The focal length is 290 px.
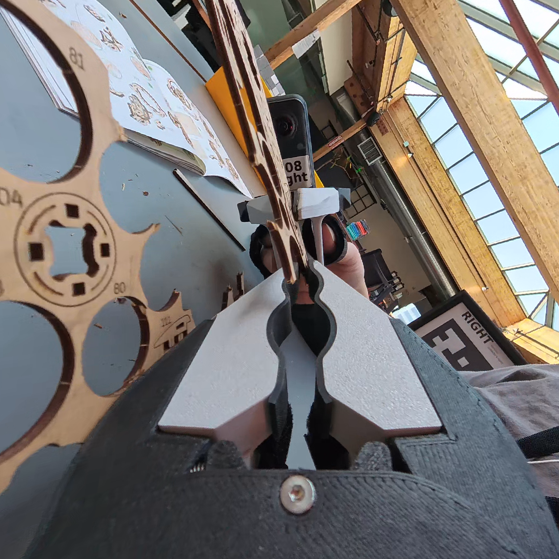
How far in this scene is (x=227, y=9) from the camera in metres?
0.101

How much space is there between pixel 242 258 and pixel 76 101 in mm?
225

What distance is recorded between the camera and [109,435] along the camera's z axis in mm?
66

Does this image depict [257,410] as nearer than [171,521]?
No

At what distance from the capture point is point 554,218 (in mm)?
3540

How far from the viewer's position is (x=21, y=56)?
17.6 cm

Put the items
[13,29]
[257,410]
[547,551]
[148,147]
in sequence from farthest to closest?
[148,147] → [13,29] → [257,410] → [547,551]

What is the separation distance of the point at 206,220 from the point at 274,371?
0.219m

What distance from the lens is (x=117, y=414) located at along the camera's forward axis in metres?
0.070

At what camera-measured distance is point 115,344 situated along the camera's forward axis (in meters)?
0.126

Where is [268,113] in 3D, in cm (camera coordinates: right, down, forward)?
(-0.4, -7.3, 13.5)

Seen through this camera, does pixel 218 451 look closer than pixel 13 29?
Yes

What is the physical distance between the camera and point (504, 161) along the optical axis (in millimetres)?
3673

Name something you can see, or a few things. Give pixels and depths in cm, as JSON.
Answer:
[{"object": "thin laser-cut wooden sheet", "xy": [244, 73], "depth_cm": 10.8}, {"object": "grey table", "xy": [168, 213], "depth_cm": 22.0}, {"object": "open instruction booklet", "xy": [153, 99], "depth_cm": 26.5}]

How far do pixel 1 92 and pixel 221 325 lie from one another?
0.156 m

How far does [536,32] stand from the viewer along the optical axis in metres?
4.137

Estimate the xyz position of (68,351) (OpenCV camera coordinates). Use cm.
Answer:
(-4.8, 1.7, 7.2)

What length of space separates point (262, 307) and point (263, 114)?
0.077 metres
